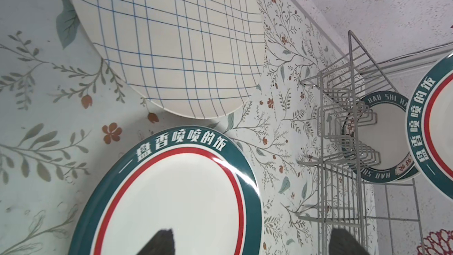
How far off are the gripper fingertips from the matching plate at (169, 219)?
16.1 cm

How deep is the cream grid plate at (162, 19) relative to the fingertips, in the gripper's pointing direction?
19.9 cm

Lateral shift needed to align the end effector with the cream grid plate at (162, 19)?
left 9.8 cm

